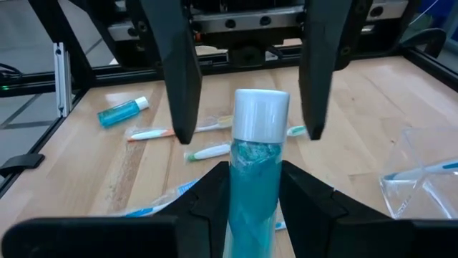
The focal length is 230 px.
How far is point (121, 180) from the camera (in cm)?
31.8
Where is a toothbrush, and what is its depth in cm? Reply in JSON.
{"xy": [223, 124], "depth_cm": 39.1}
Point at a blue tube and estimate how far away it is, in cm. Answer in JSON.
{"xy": [255, 156], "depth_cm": 8.9}
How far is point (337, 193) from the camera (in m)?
0.07
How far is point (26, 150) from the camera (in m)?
0.39
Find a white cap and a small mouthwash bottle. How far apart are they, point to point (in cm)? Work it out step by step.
White cap: at (261, 104), depth ≈ 8.8 cm
Small mouthwash bottle: at (126, 110), depth ≈ 42.2 cm
Difference in the image plane ≈ 20.4 cm
Depth difference = 42.2 − 8.8 = 33.4 cm
Distance = √(difference in the image plane² + depth difference²) = √(20.4² + 33.4²) = 39.1 cm
